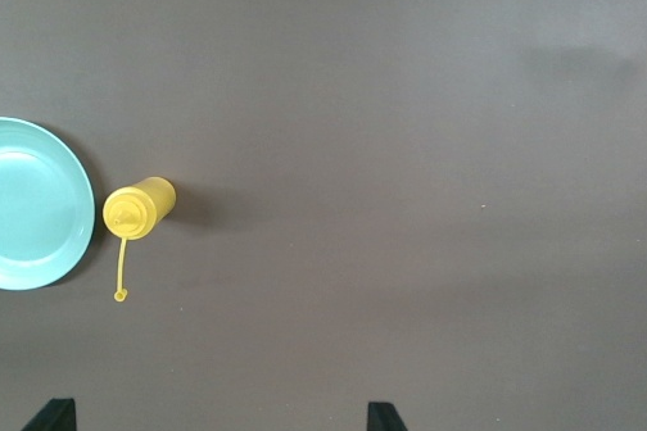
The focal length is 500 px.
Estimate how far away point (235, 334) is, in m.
0.62
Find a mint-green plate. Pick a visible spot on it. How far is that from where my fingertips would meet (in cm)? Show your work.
Where the fingertips would meet: at (225, 412), depth: about 16.4 cm
Mint-green plate: at (8, 207), depth: about 58.4 cm
Forward = object depth - fingertip depth = 58.4 - 16.4 = 42.0 cm
Right of the fingertips: about -28.5 cm
Down from the fingertips: about -8.9 cm
Distance = sqrt(forward^2 + right^2 + down^2) = sqrt(42.0^2 + (-28.5)^2 + (-8.9)^2) = 51.5 cm
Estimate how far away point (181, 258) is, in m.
0.60
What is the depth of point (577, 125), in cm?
56.4
